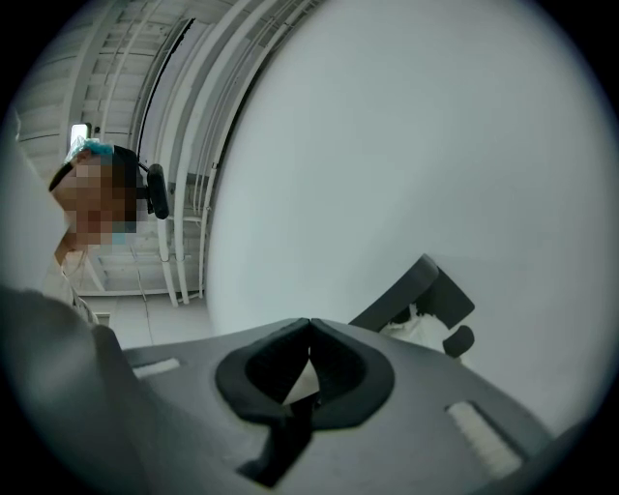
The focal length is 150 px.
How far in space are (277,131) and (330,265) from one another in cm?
56.9

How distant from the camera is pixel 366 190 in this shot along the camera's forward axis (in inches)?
10.08

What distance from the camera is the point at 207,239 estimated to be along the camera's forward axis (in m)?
1.553

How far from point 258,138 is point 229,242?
2.048 ft

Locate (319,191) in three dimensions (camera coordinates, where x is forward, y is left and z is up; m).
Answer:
(0.338, -0.021, 0.131)

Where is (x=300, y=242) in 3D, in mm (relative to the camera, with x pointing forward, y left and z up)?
(386, 28, 11)

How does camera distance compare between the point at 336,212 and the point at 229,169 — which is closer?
the point at 336,212

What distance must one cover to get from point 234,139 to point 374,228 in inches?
53.19

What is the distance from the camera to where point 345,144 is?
28.3cm

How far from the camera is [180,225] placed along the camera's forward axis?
1.191 metres

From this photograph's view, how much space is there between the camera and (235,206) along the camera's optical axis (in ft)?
2.605

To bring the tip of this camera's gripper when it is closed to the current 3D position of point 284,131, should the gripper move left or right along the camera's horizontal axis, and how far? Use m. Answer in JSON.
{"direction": "left", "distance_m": 0.089}

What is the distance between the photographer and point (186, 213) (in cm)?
125.5

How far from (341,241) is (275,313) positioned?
0.363m

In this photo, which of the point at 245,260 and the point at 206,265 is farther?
the point at 206,265

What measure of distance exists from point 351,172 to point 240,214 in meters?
0.642

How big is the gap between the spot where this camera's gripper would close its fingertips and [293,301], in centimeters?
32.3

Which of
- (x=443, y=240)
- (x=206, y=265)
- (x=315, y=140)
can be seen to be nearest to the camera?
(x=443, y=240)

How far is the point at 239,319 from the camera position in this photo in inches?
30.00

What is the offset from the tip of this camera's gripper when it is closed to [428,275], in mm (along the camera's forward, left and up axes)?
(-5, -105, 29)

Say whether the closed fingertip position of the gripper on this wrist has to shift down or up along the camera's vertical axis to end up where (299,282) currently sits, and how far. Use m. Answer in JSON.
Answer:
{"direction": "down", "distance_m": 0.046}

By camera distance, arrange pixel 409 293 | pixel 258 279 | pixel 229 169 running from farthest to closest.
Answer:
1. pixel 229 169
2. pixel 258 279
3. pixel 409 293

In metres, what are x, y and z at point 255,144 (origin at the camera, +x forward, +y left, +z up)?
(0.636, 0.283, 0.524)

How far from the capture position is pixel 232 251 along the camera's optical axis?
808 mm

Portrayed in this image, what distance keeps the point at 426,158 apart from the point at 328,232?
233 mm

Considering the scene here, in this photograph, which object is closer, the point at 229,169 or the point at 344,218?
the point at 344,218

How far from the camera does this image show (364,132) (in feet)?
0.820
